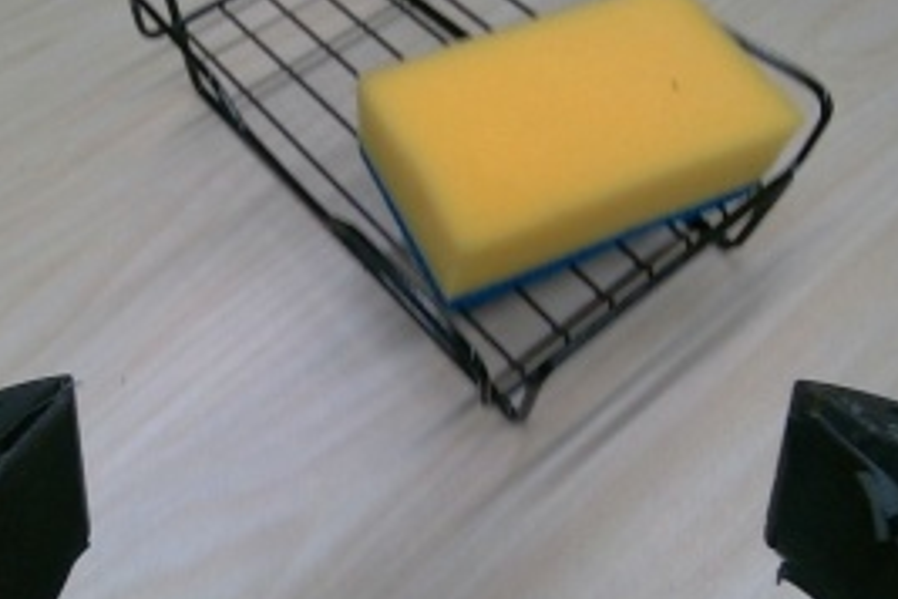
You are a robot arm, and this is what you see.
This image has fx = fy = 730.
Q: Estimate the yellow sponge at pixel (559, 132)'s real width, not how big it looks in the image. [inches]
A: The yellow sponge at pixel (559, 132): about 2.8 in.
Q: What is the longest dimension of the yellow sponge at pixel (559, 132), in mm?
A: Around 114 mm, longest side.
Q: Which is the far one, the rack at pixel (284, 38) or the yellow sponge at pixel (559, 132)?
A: The rack is the farther one.
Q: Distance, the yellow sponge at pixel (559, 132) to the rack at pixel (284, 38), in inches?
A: Straight line: 6.5 in.
